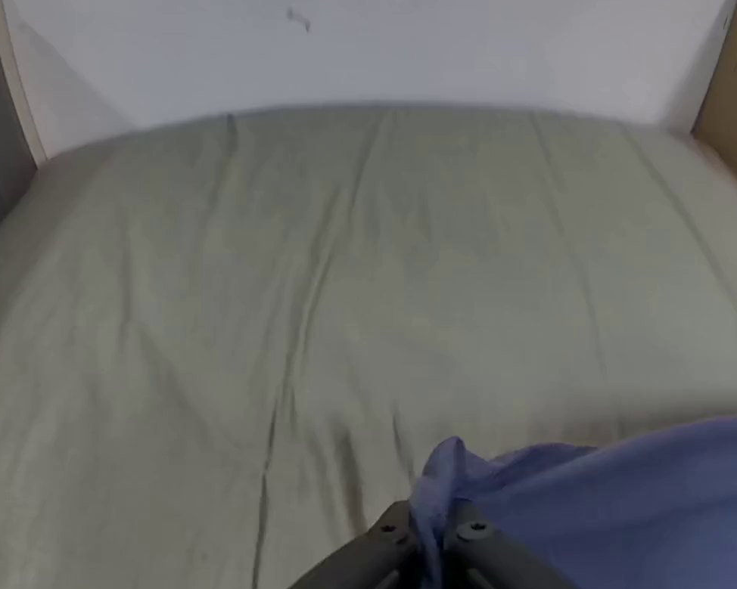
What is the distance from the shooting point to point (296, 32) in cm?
69.1

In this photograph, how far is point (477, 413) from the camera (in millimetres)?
319

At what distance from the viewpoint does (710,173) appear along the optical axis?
660 mm

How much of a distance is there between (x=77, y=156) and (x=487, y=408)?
87.1cm

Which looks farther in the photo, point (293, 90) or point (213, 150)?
point (293, 90)

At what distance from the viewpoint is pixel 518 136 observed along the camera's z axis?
2.254 ft

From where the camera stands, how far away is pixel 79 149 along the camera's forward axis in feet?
2.452

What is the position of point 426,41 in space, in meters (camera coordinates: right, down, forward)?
(0.094, -0.475, 0.718)

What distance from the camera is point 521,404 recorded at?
32.3cm

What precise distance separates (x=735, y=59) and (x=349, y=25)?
840 mm

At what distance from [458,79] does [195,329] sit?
0.680 meters

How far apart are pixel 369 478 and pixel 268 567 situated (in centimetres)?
9.5

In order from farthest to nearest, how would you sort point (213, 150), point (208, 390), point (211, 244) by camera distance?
point (213, 150) > point (211, 244) > point (208, 390)

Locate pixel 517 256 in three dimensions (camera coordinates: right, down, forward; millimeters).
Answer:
(162, -43, 452)

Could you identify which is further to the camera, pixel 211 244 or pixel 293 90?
pixel 293 90

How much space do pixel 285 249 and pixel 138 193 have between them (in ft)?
0.957

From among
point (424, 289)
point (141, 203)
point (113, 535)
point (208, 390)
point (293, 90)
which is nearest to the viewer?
point (113, 535)

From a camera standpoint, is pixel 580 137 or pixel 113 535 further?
pixel 580 137

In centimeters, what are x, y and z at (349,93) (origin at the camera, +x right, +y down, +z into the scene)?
(-4.6, -38.9, 78.1)

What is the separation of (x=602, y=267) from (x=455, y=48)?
0.535 meters

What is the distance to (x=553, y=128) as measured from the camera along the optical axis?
0.726m

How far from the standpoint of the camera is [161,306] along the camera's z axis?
41.3 cm

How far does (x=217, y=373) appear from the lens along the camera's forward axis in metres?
0.354
